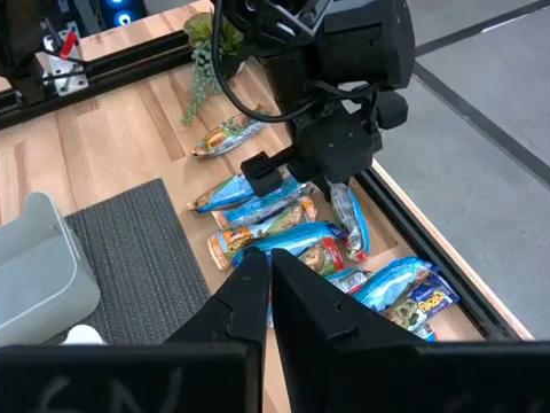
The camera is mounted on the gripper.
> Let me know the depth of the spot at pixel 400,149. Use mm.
1620 millimeters
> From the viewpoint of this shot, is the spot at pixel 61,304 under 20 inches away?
yep
